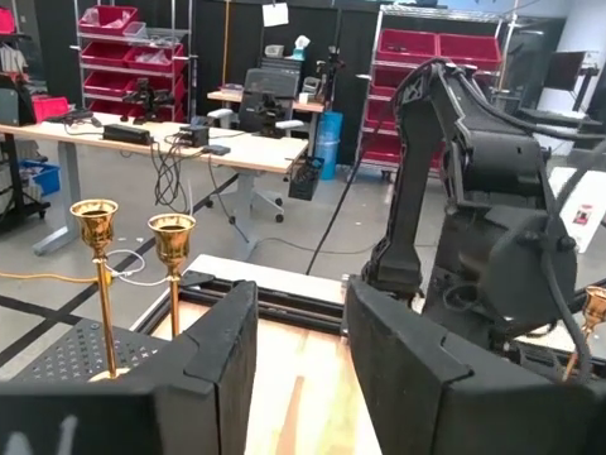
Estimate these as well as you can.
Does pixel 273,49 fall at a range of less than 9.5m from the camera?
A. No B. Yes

B.

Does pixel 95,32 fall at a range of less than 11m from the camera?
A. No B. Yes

B.

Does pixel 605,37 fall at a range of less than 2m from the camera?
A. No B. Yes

A.

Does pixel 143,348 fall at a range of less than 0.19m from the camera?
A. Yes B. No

B.

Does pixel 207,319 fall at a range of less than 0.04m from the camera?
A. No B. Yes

A.

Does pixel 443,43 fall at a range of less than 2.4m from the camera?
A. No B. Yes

A.

